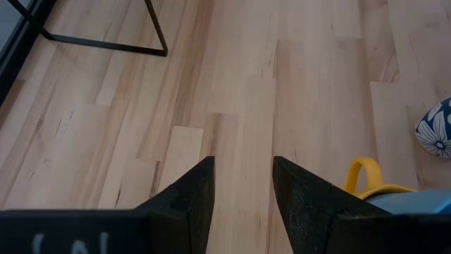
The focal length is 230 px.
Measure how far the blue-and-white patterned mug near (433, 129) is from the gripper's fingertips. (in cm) 29.4
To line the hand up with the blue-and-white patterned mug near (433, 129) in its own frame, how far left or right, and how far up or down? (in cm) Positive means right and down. 24.1, 3.9
